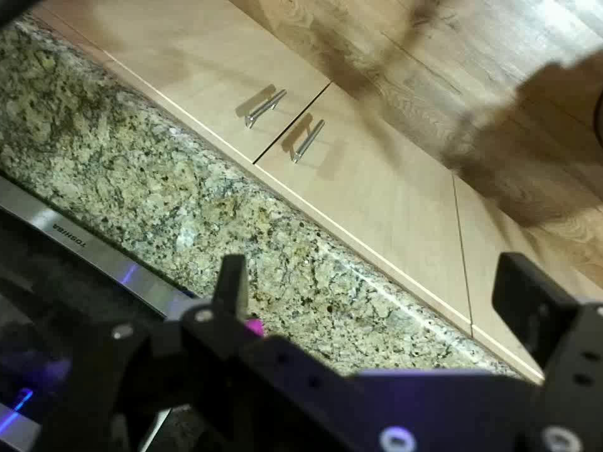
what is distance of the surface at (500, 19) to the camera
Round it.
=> 1.15 metres
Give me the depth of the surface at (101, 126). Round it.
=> 0.56 metres
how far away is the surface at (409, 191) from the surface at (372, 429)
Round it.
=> 0.94 metres
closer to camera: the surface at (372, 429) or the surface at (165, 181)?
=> The surface at (372, 429)
